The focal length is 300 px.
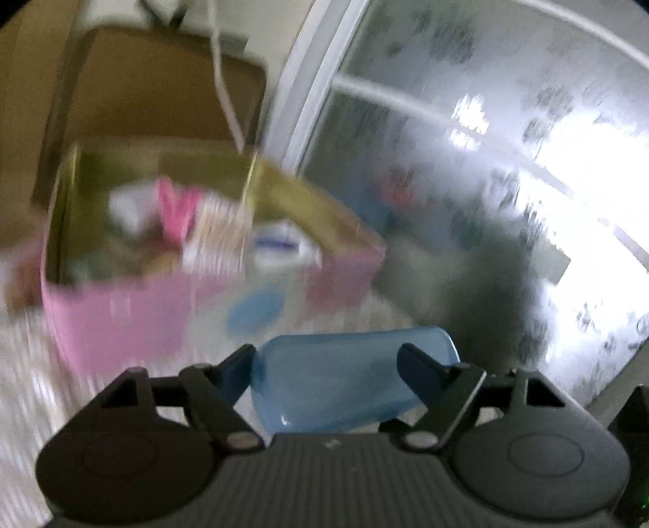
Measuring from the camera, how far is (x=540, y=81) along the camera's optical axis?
26.6 centimetres

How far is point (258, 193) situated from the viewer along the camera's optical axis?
1.507 ft

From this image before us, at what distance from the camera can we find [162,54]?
282 millimetres

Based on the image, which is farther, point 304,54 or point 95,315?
point 304,54

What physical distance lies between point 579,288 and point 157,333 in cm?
45.5

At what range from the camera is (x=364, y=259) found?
0.262m

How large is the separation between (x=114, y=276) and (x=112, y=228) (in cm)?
9.3

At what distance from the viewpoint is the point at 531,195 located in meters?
0.322

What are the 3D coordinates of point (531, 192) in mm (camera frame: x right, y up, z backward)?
(263, 111, -320)

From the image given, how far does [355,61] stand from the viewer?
0.436 meters

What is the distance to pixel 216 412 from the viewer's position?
66mm

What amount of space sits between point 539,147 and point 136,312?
453mm

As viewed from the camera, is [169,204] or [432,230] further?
[432,230]

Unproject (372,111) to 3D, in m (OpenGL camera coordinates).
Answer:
(0.067, 0.275, -0.444)

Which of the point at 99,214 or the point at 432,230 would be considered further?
the point at 432,230

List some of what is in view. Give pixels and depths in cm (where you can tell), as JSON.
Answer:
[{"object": "pink box", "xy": [122, 321], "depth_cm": 13.3}, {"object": "blue case", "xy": [349, 382]}]

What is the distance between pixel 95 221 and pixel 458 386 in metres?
0.374

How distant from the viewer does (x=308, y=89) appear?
0.491 meters
